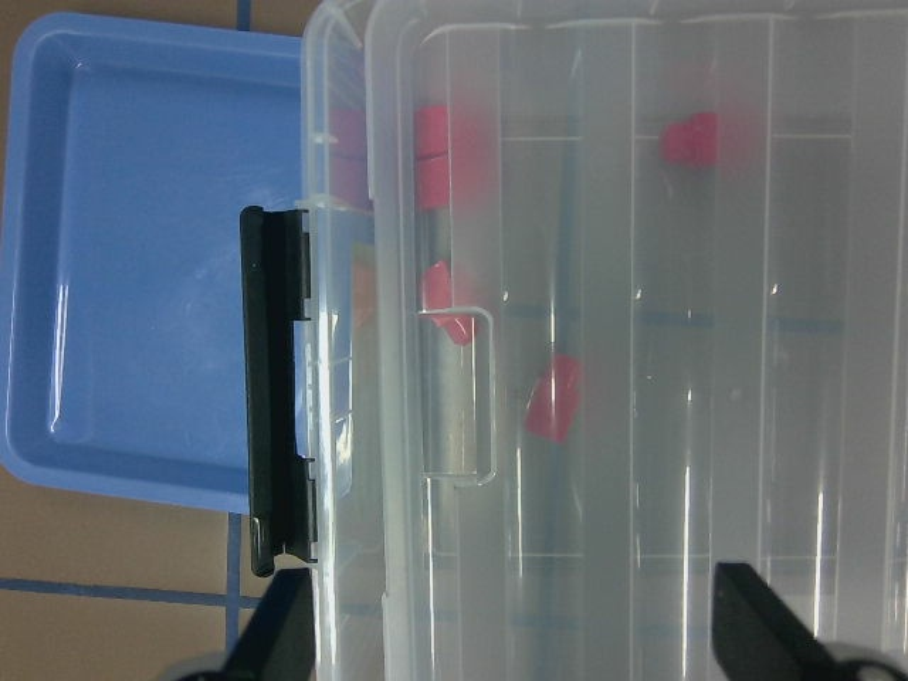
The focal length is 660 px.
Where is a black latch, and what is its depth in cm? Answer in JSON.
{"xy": [273, 237], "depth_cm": 31.2}
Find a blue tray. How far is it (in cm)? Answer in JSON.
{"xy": [152, 128], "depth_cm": 47.3}
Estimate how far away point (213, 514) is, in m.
0.500
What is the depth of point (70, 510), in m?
0.504
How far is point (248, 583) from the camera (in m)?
0.506
